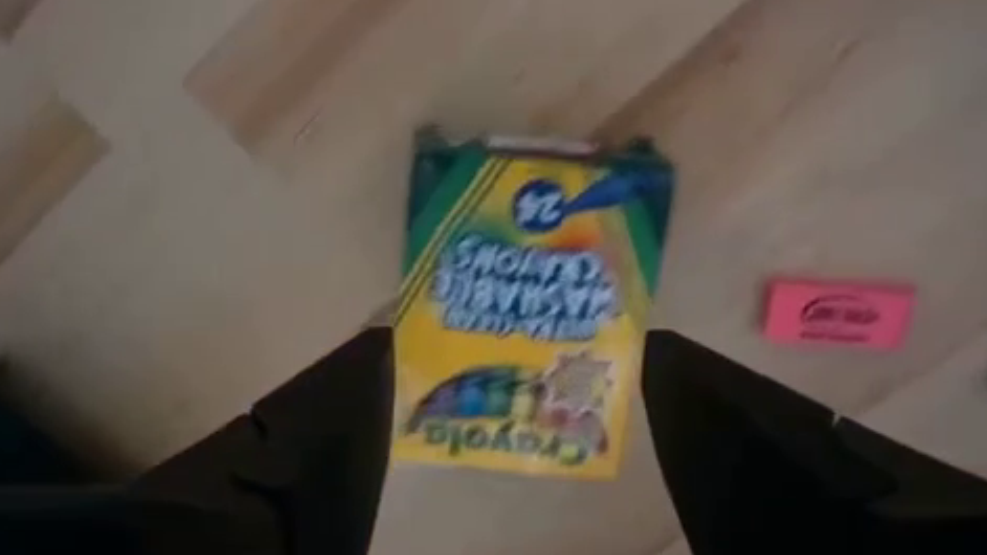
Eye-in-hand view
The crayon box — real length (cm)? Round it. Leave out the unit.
10
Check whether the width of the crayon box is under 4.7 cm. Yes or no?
No
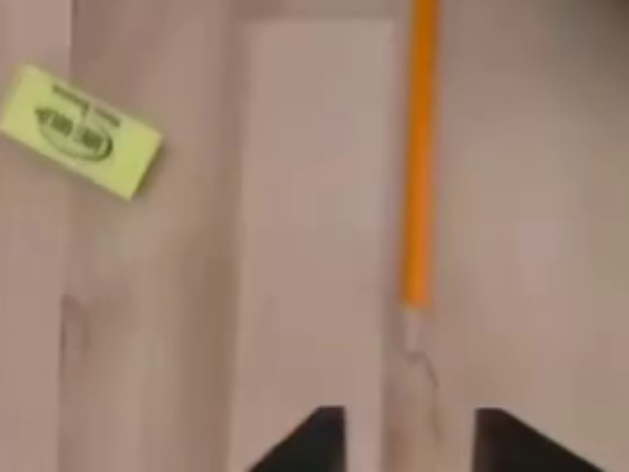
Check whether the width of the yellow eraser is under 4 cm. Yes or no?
Yes
